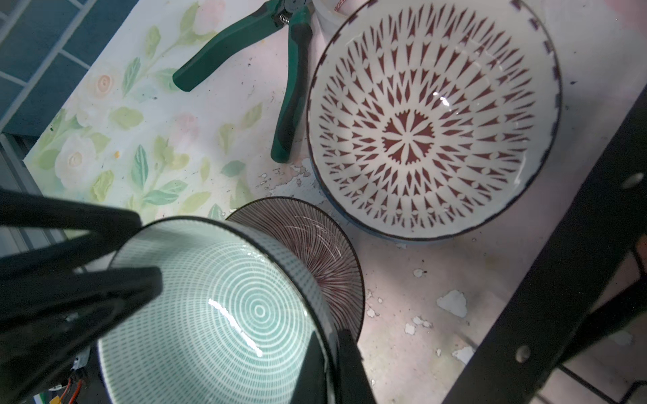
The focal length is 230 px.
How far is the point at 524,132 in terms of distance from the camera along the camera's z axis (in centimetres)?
11.0

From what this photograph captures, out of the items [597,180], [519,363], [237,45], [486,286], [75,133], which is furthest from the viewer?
[75,133]

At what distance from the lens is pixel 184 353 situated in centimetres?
12.2

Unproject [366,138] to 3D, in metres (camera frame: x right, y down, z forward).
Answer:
(0.026, -0.047, 0.156)

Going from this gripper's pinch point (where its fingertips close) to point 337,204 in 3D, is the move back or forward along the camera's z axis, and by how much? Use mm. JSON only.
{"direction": "forward", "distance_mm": 27}

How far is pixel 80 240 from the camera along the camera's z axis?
0.305 ft

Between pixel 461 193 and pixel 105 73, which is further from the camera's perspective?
pixel 105 73

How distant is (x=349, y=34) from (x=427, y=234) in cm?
10.3

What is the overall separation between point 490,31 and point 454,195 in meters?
0.08

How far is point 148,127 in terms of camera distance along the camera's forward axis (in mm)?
264

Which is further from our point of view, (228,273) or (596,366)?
(596,366)

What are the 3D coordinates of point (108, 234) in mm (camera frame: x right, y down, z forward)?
(-92, 9, 95)

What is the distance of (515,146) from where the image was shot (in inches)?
4.46

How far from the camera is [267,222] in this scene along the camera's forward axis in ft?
0.52

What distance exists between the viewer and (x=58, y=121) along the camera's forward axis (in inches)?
11.84

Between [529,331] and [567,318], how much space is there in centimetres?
2.0

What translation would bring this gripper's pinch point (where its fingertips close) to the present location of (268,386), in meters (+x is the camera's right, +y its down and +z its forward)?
(-0.031, 0.035, 0.025)

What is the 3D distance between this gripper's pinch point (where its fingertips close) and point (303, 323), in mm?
24

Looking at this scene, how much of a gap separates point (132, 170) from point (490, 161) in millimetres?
343

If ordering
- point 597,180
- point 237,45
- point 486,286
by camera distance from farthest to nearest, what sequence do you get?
point 237,45, point 486,286, point 597,180

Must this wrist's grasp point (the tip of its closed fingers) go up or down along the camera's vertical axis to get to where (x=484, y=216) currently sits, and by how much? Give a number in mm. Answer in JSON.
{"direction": "up", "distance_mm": 48}

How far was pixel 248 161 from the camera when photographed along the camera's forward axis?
0.750ft

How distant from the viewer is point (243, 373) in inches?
4.89

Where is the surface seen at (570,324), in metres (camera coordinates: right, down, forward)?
(0.104, 0.045, 0.098)

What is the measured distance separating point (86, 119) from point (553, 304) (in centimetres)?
47.9

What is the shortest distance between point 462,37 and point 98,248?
0.644 ft

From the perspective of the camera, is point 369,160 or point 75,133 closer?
point 369,160
